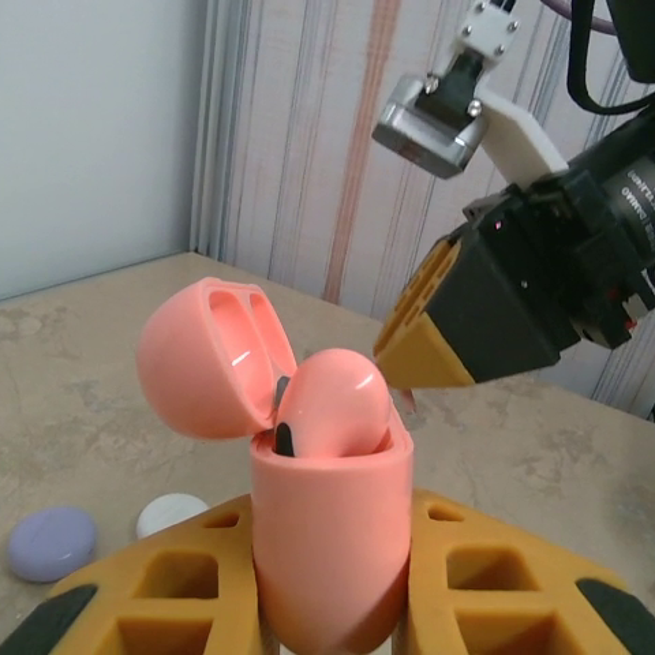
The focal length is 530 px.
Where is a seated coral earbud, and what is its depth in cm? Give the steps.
Location: (336, 403)
Edge pixels: (280, 403), (390, 403)
Apparent size = 390 - 280 = 110 px
True size ~ 1.4 cm
Depth = focal length * true size / apparent size = 530 * 1.4 / 110 = 6.7 cm
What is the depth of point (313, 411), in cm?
6.6
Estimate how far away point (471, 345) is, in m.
0.21
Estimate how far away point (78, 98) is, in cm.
70.4
